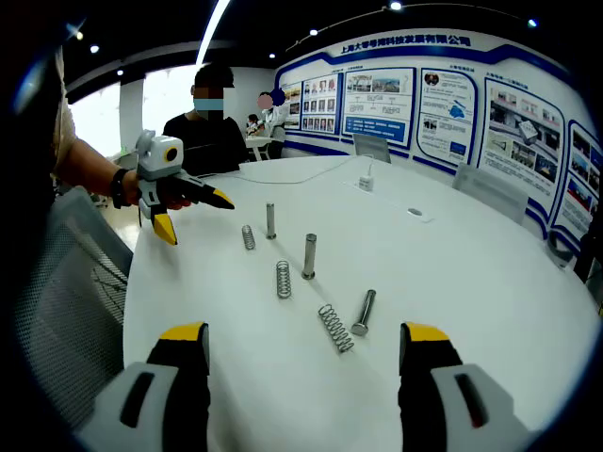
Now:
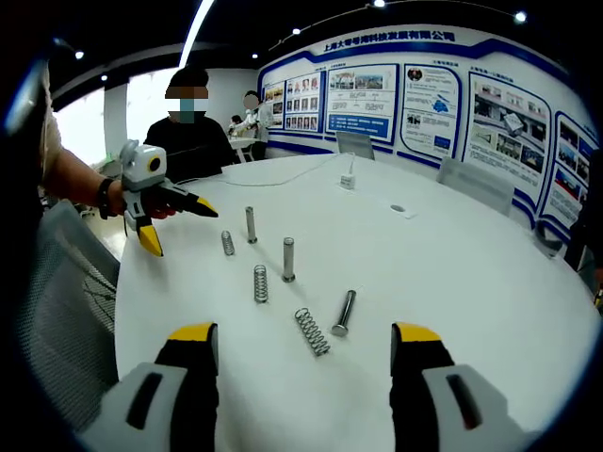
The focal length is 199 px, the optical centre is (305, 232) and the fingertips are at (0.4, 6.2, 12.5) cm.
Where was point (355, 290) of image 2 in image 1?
[375, 290]
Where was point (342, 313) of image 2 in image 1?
[362, 311]
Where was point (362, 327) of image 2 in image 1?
[380, 326]
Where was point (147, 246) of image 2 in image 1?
[161, 234]
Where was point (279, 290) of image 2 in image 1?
[299, 287]
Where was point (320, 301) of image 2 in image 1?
[338, 300]
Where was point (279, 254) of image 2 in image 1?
[298, 251]
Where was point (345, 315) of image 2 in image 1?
[365, 314]
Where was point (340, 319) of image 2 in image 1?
[360, 318]
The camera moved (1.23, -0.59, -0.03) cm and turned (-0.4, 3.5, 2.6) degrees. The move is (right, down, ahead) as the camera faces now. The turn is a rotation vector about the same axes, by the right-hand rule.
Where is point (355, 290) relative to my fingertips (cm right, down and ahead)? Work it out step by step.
Match in image 1: (375, 290)
Lens distortion: small
Corrected for the turn = (375, 290) rotated by (0.4, -3.5, -2.6) degrees = (364, 284)
Disparity in x = 364 − 355 = 9 px, too small to triangulate
Depth by eye ≈ 23.0 cm
Right of the camera ≈ 6.1 cm
Down from the camera ≈ 7.2 cm
From the fingertips = (right, down, depth) − fingertips = (6.1, 7.2, 23.0) − (0.4, 6.2, 12.5) = (5.7, 1.0, 10.5) cm
If I closed now, would that point be between the fingertips? no
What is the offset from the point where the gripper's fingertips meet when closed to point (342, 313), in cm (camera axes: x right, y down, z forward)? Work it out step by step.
Match in image 1: (362, 311)
Lens distortion: too large to triangulate
Depth by eye ≈ 19.2 cm
Right of the camera ≈ 3.9 cm
Down from the camera ≈ 8.4 cm
From the fingertips = (right, down, depth) − fingertips = (3.9, 8.4, 19.2) − (0.4, 6.2, 12.5) = (3.5, 2.2, 6.7) cm
If I closed now, would that point be between the fingertips? no
